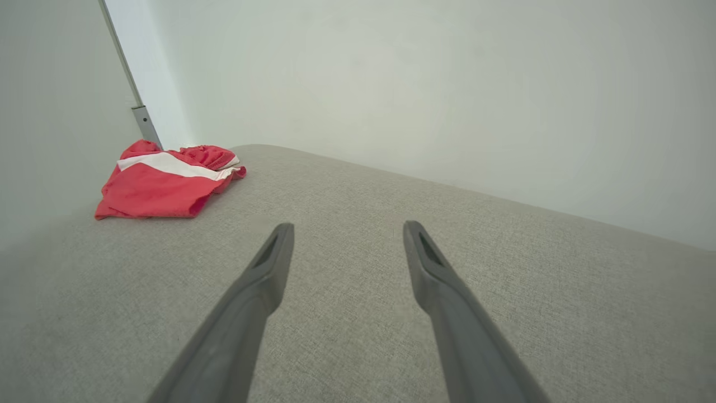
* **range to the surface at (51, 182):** 769 mm
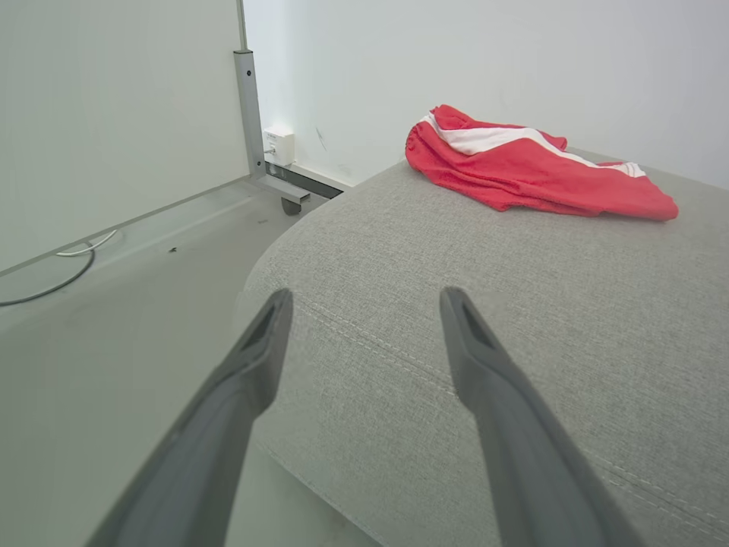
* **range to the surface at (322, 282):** 293 mm
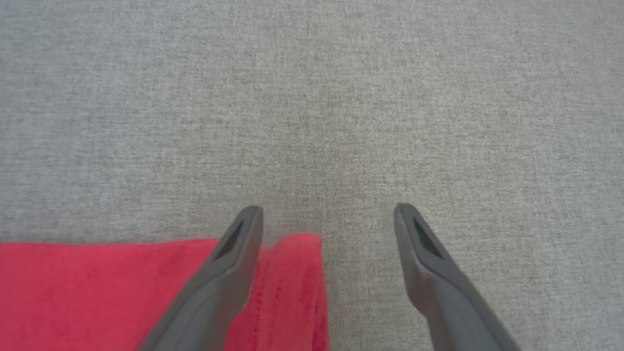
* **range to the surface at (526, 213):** 127 mm
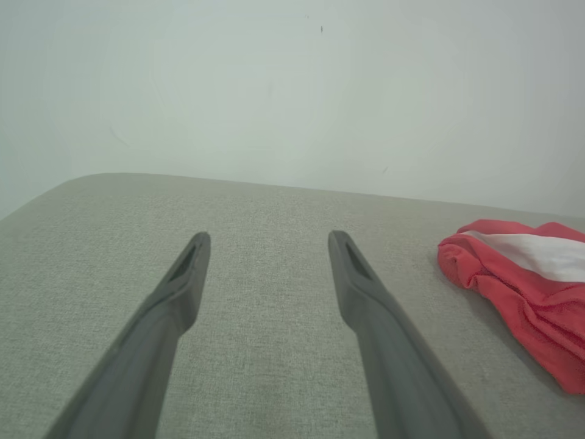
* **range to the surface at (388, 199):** 475 mm
